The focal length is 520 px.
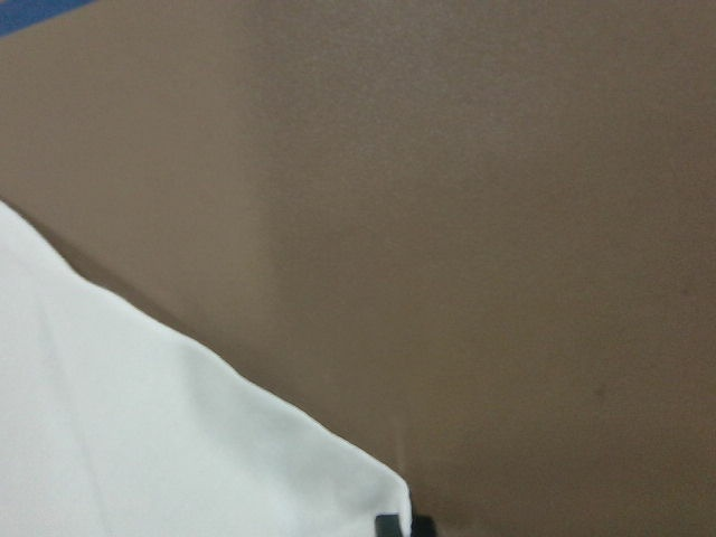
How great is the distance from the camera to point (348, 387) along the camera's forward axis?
157 mm

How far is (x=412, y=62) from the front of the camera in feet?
0.476

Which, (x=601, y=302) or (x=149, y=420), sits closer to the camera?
(x=601, y=302)

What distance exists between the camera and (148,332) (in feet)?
0.543

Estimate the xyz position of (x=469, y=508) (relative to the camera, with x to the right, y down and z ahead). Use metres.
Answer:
(0.033, 0.072, 0.154)

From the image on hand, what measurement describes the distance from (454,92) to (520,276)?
0.180ft

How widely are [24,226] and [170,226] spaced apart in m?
0.052

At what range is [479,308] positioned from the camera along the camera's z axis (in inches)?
5.83

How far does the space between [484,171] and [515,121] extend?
0.61 inches

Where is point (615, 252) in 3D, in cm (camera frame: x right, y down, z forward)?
(7.0, -0.4, 14.0)

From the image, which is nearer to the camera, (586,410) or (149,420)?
(586,410)

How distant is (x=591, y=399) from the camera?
0.145 m

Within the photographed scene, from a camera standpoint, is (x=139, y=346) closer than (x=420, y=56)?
No

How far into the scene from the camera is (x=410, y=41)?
0.475 feet

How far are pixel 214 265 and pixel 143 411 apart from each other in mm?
54

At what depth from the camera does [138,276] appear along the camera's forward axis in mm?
166

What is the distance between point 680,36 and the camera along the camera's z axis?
13.3 cm

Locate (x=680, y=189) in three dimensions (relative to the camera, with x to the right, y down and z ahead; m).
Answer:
(0.085, -0.020, 0.136)

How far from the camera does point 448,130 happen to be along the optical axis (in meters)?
0.145

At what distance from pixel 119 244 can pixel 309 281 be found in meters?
0.064

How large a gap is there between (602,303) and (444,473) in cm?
6.7
